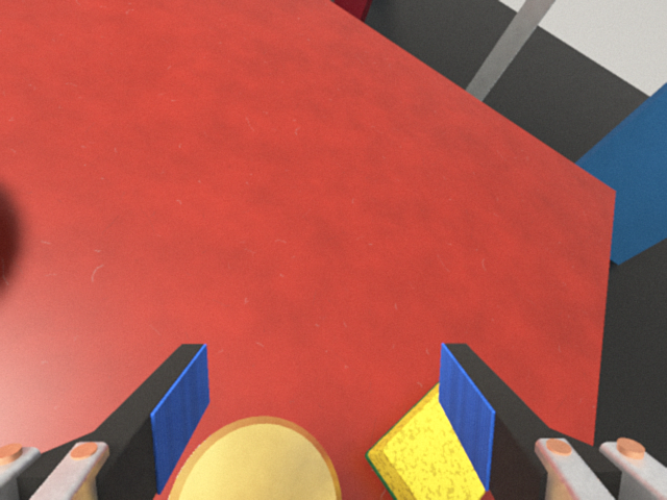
Query: Please tell me the depth of the sponge at (x=424, y=456) as seen from the camera. Give it in cm.
Result: 26.1
Query: Please tell me the depth of point (x=571, y=142) as seen from the camera. Give it in cm.
Result: 241.5
Query: Please tell me the depth of point (x=370, y=306) as seen from the camera. Give it in cm.
Result: 35.9
Query: Please tell me the depth of point (x=154, y=178) as seen from the camera. Give it in cm.
Result: 36.1
Query: Please tell me the depth of point (x=641, y=296) as seen from the camera. Give it in cm.
Result: 174.4
Query: Please tell me the depth of point (x=637, y=259) as seen from the camera. Give it in cm.
Result: 190.2
Query: What distance is there between the sponge at (x=424, y=456) and point (x=637, y=259) (cm)?
Result: 220.5
